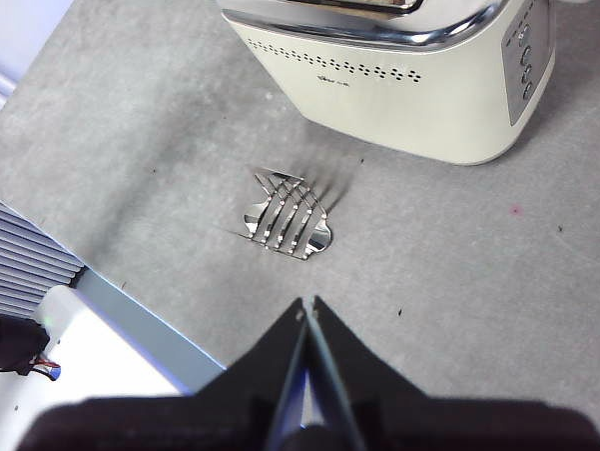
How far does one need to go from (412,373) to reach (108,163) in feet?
1.705

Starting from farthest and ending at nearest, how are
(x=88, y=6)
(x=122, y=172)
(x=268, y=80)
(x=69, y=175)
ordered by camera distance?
(x=88, y=6) → (x=69, y=175) → (x=122, y=172) → (x=268, y=80)

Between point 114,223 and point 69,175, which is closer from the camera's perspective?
point 114,223

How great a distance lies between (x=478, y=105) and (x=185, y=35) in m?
0.523

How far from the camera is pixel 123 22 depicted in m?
0.790

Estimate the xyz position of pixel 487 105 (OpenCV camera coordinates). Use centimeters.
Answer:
(13.7, -8.8, 32.7)

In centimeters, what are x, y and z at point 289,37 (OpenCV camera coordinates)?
(-0.8, -14.2, 34.0)

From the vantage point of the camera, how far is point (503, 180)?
0.401 metres

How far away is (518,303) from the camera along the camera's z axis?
361 mm

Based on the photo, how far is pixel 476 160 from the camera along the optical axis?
0.392 meters

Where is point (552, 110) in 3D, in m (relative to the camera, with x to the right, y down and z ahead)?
(0.228, -0.104, 0.403)

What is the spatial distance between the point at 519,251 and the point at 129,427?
1.244ft

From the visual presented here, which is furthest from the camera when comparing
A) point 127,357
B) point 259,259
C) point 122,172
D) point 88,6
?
point 88,6

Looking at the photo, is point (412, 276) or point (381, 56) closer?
point (381, 56)

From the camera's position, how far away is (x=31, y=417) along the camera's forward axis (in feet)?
1.837

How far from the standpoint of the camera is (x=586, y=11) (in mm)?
421

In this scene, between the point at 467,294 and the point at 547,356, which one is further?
the point at 467,294

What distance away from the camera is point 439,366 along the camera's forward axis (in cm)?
37.1

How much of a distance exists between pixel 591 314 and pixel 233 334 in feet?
1.054

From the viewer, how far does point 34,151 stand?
2.511 ft

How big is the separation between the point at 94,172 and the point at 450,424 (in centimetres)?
70.5

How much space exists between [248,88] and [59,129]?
36.8cm

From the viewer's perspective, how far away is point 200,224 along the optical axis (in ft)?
1.789
